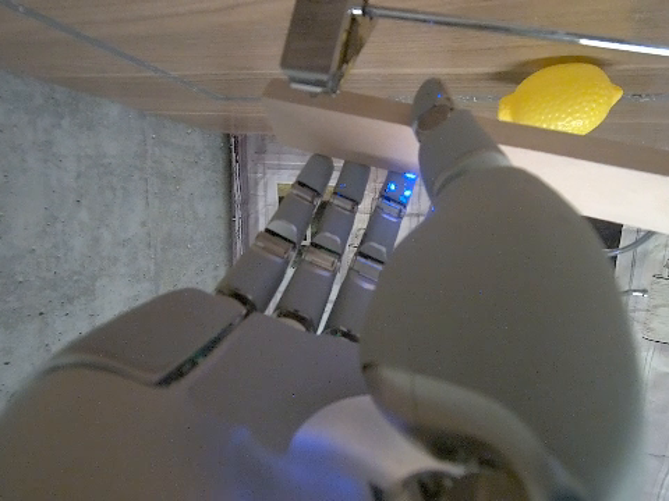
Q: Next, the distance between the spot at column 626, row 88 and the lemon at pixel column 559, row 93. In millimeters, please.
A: 108
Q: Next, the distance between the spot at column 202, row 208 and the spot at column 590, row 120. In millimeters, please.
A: 748
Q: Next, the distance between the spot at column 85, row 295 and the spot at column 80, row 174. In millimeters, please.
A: 181
